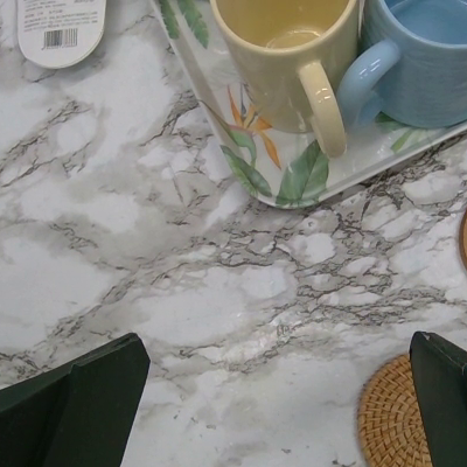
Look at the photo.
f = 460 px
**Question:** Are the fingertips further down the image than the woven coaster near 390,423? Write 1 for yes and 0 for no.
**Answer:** 0.

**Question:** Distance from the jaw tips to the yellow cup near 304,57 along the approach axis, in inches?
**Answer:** Around 6.5 in to go.

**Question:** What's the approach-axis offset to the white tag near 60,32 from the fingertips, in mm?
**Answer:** Looks like 285 mm.

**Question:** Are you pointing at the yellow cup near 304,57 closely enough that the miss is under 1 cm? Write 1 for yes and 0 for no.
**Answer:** 0

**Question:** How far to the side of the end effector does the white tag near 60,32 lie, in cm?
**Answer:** Close to 17.1 cm left.

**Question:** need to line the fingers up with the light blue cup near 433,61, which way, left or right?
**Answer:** right

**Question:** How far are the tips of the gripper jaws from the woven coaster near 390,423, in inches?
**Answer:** 7.0 in from the fingertips.

